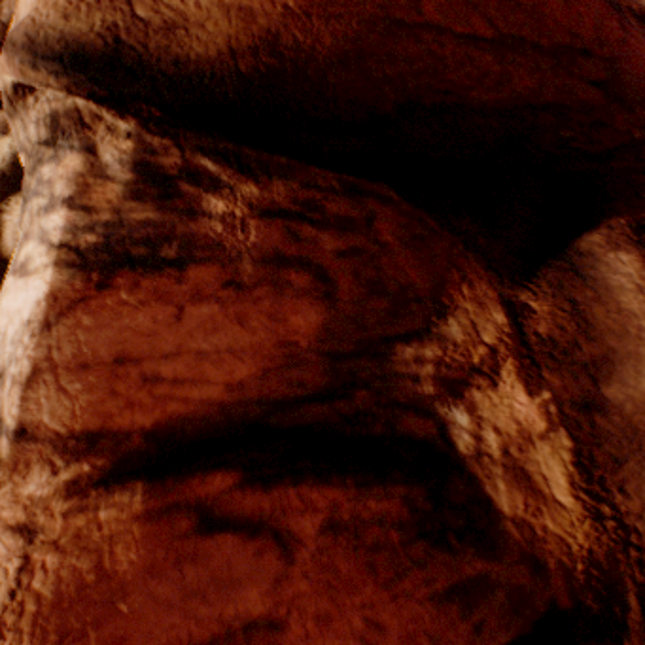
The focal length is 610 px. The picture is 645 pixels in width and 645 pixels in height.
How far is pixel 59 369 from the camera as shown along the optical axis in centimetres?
387

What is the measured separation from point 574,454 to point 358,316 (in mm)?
1837

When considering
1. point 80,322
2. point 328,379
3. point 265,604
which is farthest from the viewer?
point 328,379

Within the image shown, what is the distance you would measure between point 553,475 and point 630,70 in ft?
12.5

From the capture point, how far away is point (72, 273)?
13.7ft

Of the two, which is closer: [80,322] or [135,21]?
[80,322]

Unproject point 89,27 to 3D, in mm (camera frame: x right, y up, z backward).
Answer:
(-1942, 2462, -4779)

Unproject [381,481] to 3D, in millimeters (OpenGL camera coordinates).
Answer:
(404, -1115, -4432)

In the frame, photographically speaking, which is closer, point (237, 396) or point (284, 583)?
point (284, 583)

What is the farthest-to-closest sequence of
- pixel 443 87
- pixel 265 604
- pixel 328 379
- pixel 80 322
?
pixel 443 87
pixel 328 379
pixel 80 322
pixel 265 604

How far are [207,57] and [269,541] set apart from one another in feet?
12.0

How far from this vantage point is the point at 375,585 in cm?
402

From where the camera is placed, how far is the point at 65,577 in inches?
127

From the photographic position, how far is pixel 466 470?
4558 mm

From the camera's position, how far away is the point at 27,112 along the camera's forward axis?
4.88m

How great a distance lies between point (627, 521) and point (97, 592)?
3434mm

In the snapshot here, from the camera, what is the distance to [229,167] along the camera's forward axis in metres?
4.75

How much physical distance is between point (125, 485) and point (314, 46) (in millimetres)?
3587

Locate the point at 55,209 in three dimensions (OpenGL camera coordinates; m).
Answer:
(-2.01, 0.86, -4.40)

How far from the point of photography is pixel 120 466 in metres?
3.74

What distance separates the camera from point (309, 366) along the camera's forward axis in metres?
4.55

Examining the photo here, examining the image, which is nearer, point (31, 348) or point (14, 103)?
point (31, 348)

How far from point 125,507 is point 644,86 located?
567cm
